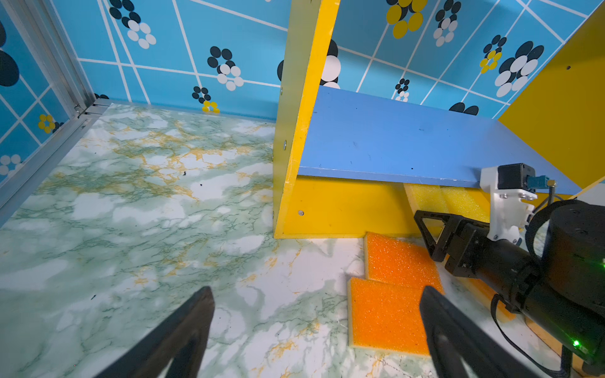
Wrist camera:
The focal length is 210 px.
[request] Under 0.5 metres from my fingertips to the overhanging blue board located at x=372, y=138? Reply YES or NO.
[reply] YES
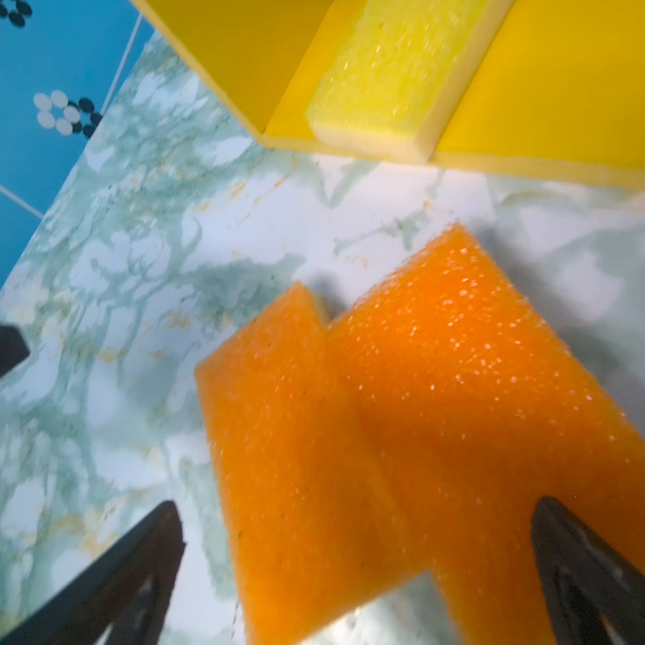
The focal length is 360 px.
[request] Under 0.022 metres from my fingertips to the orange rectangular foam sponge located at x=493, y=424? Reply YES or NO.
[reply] NO
